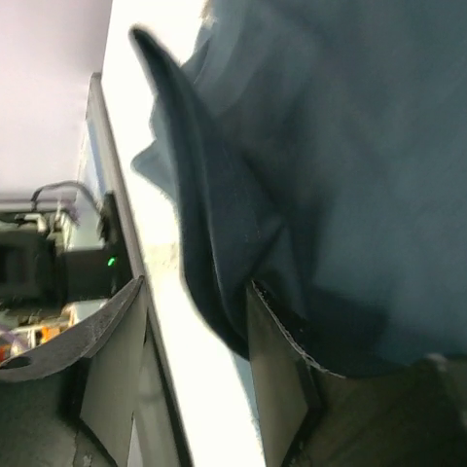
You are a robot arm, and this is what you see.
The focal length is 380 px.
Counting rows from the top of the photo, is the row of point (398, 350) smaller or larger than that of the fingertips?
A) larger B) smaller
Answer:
A
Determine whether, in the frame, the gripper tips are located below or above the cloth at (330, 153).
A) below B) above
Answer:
A
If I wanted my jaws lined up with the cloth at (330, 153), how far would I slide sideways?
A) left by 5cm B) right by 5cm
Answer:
B
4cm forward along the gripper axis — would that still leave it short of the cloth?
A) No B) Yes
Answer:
A
